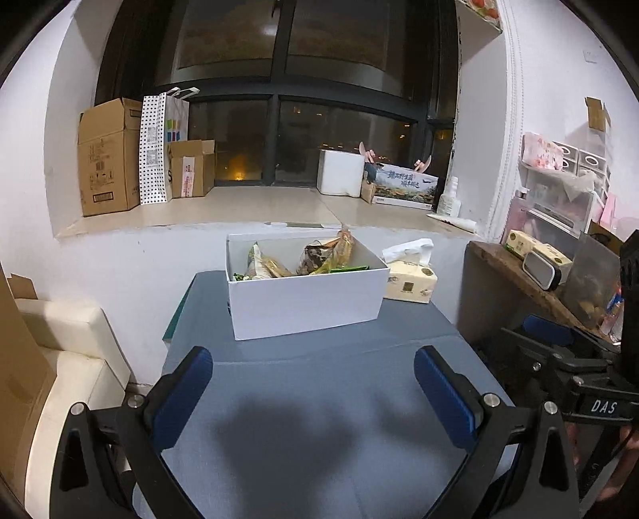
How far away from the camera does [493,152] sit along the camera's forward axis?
2.026 ft

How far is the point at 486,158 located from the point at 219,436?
105.7 cm

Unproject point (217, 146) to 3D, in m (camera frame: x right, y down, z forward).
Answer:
(-0.430, -0.577, 0.917)

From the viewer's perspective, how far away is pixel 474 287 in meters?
0.839

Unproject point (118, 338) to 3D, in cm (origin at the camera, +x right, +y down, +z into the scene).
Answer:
(-70.0, 22.0, 64.6)

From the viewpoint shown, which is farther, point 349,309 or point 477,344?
point 477,344

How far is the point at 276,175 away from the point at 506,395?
1.138m

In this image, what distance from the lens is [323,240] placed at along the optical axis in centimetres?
58.9

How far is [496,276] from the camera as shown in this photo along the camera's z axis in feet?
2.768

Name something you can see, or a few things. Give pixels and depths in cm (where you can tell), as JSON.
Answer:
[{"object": "grey counter", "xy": [320, 399], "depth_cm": 31.9}, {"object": "snack packets", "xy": [304, 260]}, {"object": "white box", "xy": [308, 300], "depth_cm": 40.5}]

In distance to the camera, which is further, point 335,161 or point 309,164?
point 309,164

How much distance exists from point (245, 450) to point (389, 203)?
94.2 cm

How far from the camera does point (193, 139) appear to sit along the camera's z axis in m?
0.871

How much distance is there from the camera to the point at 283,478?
0.691ft

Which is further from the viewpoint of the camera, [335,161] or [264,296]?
[335,161]

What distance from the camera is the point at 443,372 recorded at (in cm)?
8.6

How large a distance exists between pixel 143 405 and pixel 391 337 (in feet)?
1.460

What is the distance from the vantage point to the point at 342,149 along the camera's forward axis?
40.71 inches
